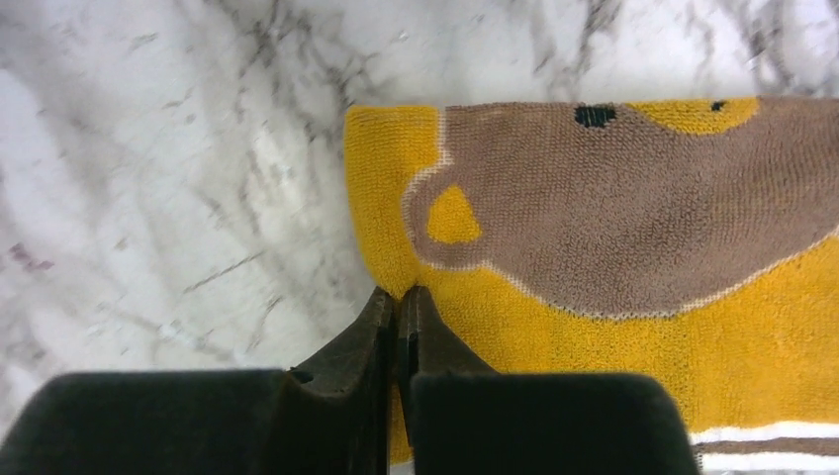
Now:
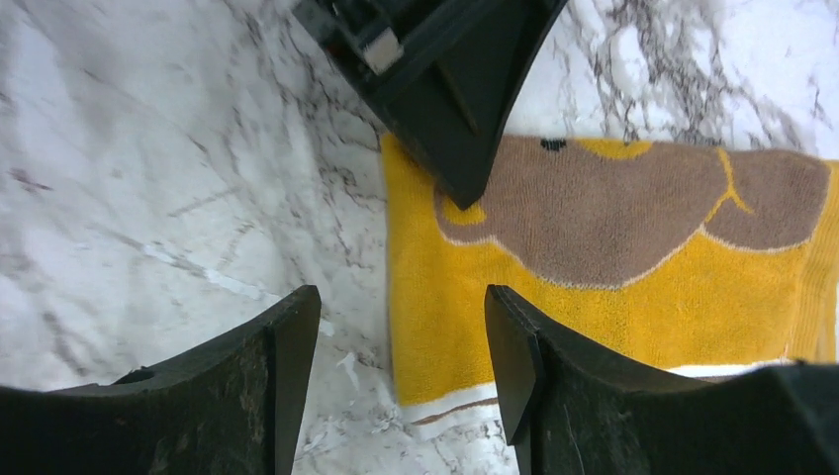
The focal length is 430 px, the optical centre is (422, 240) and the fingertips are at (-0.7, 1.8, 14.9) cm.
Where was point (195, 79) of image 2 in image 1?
[199, 118]
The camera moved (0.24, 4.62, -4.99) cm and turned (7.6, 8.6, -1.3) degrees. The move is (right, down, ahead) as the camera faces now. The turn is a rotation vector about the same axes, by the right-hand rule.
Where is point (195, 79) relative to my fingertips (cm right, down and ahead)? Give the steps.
Match in image 1: (199, 118)
Lens distortion: small
With the camera's turn undone = (199, 118) rotated by (-7.6, -8.6, 1.3) degrees = (121, 163)
Parallax in y = 163 - 79 = 84 px
Pixels from centre = 163 - 240 = -77 px
Depth = (focal length * move down - pixels from centre * move ahead) / parallax = (430 * 4.62 - (-77) * (-4.99)) / 84 = (1986.6 - 384.23) / 84 = 1602.37 / 84 = 19.1 cm
Right of the camera: about -10.2 cm
Down from the camera: about -7.3 cm
Offset = (right, down, depth) - fingertips = (-10.2, -7.3, 19.1) - (-0.7, 1.8, 14.9) = (-9.5, -9.1, 4.2) cm
If I closed now, would that point be between the fingertips? no
